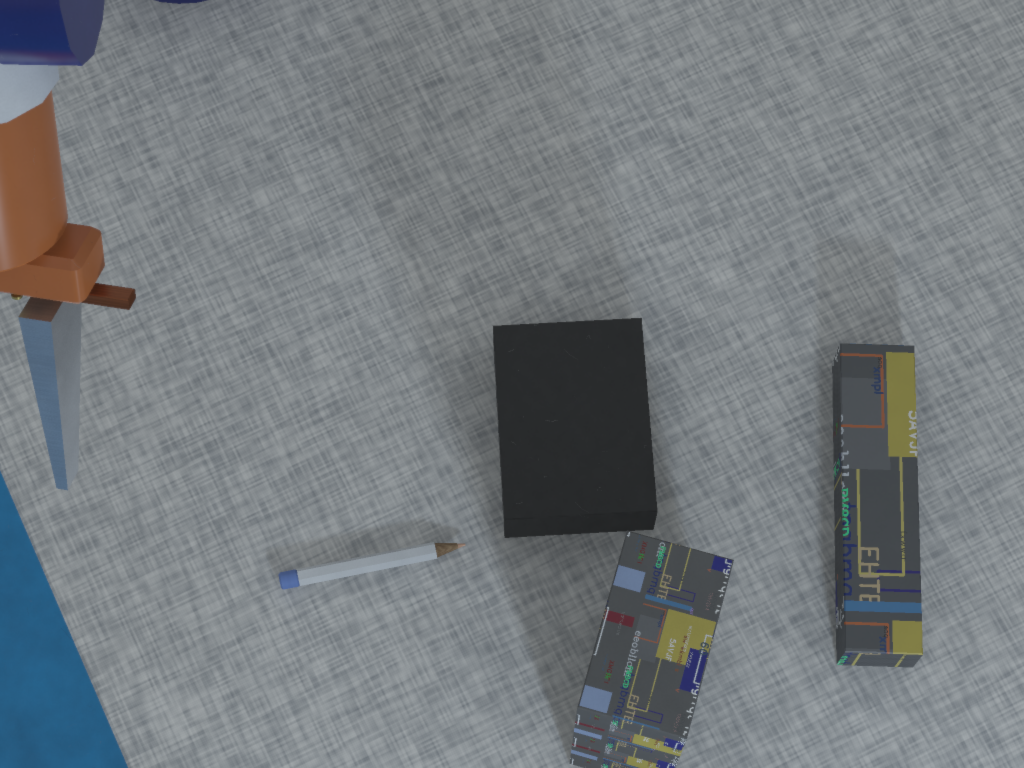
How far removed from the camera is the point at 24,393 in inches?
56.01

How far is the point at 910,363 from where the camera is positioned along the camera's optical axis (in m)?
1.389

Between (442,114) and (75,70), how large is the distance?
0.248 metres

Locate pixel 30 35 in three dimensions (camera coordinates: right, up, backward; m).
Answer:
(-0.183, 0.133, -0.851)

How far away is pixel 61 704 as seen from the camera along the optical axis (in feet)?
7.082

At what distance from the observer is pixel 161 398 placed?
1421 millimetres

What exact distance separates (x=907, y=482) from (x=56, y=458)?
0.557 metres

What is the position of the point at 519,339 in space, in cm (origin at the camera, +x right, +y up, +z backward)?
(0.5, 2.8, -139.0)

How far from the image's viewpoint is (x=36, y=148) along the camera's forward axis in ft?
3.029

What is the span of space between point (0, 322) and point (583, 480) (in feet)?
1.290

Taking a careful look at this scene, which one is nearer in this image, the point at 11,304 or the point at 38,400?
the point at 38,400

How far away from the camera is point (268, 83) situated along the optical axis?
149.5 cm

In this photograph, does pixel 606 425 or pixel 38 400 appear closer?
pixel 38 400

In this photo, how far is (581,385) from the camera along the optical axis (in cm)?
138.0

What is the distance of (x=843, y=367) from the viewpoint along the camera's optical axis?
1.388 m

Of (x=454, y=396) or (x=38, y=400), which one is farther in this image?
(x=454, y=396)

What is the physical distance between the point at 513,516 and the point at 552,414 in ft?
0.227
